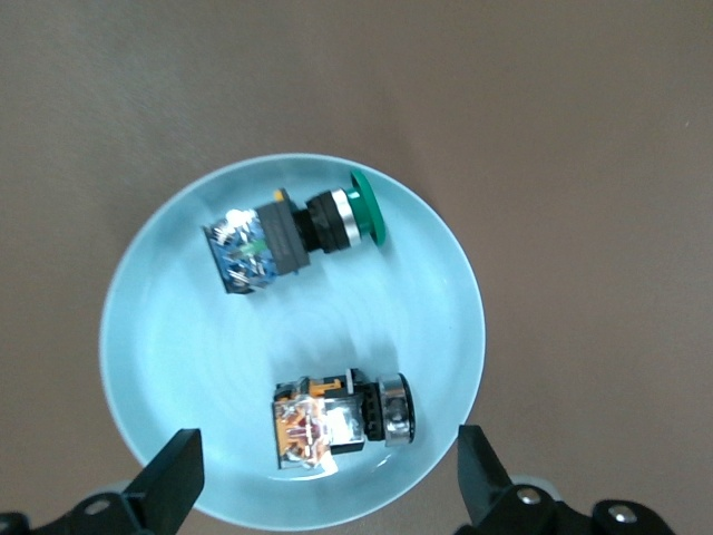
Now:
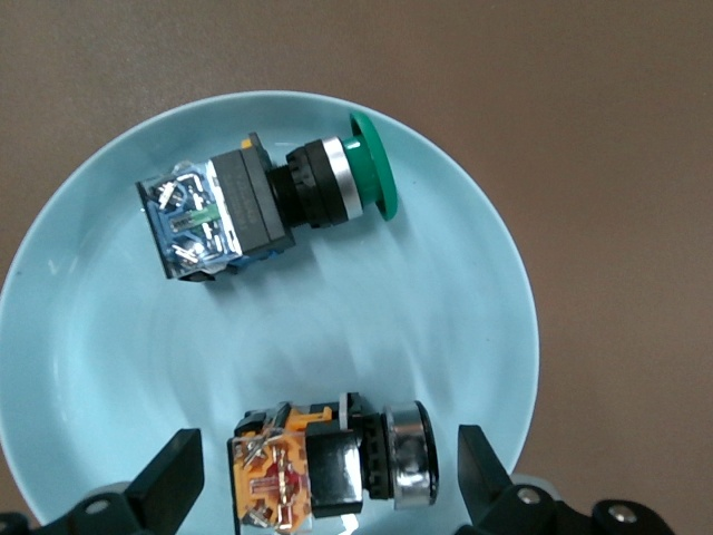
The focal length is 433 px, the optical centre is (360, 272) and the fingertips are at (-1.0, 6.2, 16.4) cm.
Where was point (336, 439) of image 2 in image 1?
[345, 401]
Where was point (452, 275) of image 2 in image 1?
[425, 283]
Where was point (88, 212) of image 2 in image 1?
[159, 244]
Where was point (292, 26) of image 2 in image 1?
[302, 94]
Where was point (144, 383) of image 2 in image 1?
[201, 365]
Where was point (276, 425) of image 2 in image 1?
[303, 392]
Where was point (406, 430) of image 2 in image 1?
[392, 393]
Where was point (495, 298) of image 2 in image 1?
[455, 299]
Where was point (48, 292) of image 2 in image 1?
[132, 303]
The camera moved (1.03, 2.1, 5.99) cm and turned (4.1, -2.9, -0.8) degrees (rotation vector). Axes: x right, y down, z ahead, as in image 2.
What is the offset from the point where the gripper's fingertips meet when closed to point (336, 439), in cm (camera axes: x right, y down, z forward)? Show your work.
Same point in image 1: (345, 401)
Lens distortion: small
Corrected for the turn = (345, 401) rotated by (-4.1, 2.9, 0.8) degrees = (365, 435)
Parallax in x = 365 - 336 = 29 px
Pixels from centre = 365 - 360 = 5 px
Depth = (focal length * move right - pixels from centre * move ahead) / parallax = (433 * 1.03 - 5 * 5.99) / 29 = (445.99 - 29.95) / 29 = 416.04 / 29 = 14.3 cm
Right of the camera = (x - centre x) * depth / focal length = (336 - 360) * 14.3 / 433 = -0.8 cm
Down from the camera = (y - centre y) * depth / focal length = (439 - 272) * 14.3 / 433 = 5.5 cm
From the fingertips = (right, down, depth) - fingertips = (-0.8, 5.5, 14.3) - (-1.0, 6.2, 16.4) = (0.2, -0.7, -2.1) cm
Between the fingers? yes
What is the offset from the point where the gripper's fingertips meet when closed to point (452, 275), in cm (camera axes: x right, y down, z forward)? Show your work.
Same point in image 1: (425, 283)
Lens distortion: small
Corrected for the turn = (425, 283) rotated by (-4.1, 2.9, 0.8) degrees = (448, 315)
Parallax in y = 315 - 275 = 40 px
Pixels from centre = 315 - 272 = 43 px
Depth = (focal length * move down - pixels from centre * move ahead) / parallax = (433 * 2.1 - 43 * 5.99) / 40 = (909.3 - 257.57) / 40 = 651.73 / 40 = 16.3 cm
Right of the camera = (x - centre x) * depth / focal length = (452 - 360) * 16.3 / 433 = 3.5 cm
Down from the camera = (y - centre y) * depth / focal length = (275 - 272) * 16.3 / 433 = 0.1 cm
From the fingertips = (right, down, depth) - fingertips = (3.5, 0.1, 16.3) - (-1.0, 6.2, 16.4) = (4.5, -6.1, -0.1) cm
Between the fingers? no
